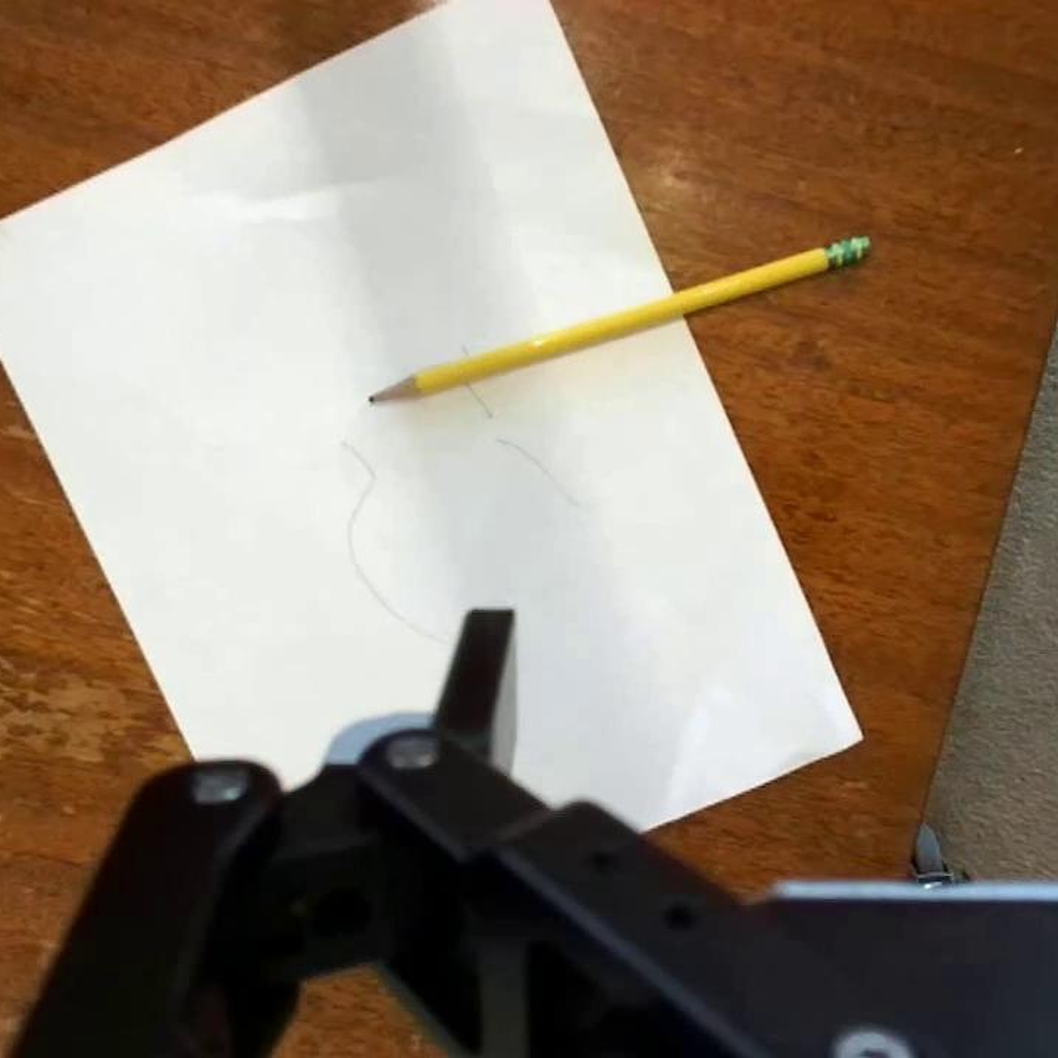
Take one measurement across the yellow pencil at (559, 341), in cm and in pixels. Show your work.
Actual size ≈ 17.4 cm
Edge pixels: (371, 400), (870, 245)
Size in pixels = √((870 − 371)² + (400 − 245)²) = 523 px
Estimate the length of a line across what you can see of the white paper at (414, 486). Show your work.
Actual size ≈ 21.7 cm
Edge pixels: (129, 627), (697, 348)
Size in pixels = √((697 − 129)² + (627 − 348)²) = 633 px
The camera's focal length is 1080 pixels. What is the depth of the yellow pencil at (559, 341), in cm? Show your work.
Distance from the camera = focal length × actual size / size in pixels = 1080 × 17.4 / 523 = 35.9 cm
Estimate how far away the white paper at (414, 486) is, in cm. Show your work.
Distance from the camera = focal length × actual size / size in pixels = 1080 × 21.7 / 633 = 37.0 cm
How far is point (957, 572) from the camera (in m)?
0.37
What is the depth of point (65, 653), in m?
0.37
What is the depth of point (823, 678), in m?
0.37
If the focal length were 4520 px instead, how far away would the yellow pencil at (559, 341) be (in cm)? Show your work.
Distance from the camera = focal length × actual size / size in pixels = 4520 × 17.4 / 523 = 150.4 cm
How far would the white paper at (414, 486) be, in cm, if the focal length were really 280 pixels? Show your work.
Distance from the camera = focal length × actual size / size in pixels = 280 × 21.7 / 633 = 9.6 cm
